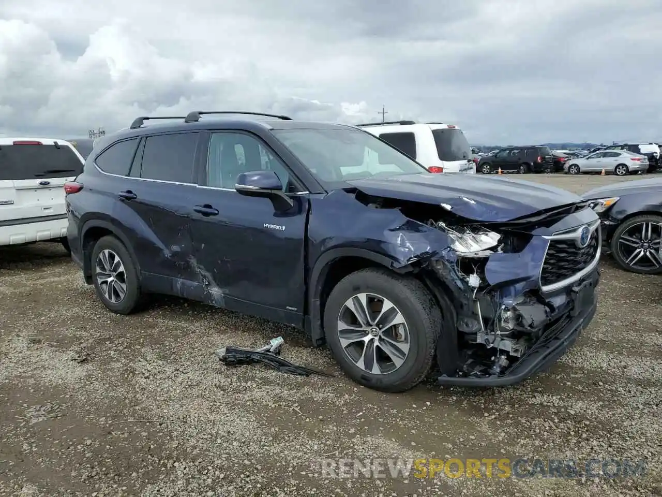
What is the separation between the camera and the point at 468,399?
3322 millimetres

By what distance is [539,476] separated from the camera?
2574 mm

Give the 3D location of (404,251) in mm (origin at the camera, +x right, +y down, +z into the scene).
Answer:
(432, 20, 3020)

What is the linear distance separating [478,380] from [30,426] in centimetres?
267

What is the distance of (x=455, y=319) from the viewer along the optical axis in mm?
2986

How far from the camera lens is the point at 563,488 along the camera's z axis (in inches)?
97.5

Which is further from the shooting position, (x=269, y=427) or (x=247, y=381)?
(x=247, y=381)

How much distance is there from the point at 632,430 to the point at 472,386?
92 centimetres

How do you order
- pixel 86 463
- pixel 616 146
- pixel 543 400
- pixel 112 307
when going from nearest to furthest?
pixel 86 463 → pixel 543 400 → pixel 112 307 → pixel 616 146

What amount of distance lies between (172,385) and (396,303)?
1.70m

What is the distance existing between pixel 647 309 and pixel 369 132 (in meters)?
3.16

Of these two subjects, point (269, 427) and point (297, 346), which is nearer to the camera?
point (269, 427)

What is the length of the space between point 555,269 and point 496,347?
0.62 metres

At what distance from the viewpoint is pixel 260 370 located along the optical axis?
3.76 metres

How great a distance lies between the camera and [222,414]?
10.5 feet

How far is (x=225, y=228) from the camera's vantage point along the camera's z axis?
155 inches

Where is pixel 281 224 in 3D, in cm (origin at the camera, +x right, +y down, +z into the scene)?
(-35, -17, 362)

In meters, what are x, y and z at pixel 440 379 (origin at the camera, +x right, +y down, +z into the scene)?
(0.64, 0.76, 3.01)

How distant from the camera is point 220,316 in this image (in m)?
4.98

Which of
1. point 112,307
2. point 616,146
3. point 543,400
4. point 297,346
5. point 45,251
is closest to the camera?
point 543,400

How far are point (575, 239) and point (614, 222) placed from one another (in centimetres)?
367

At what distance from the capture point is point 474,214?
9.72 ft

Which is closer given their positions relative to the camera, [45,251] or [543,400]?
[543,400]
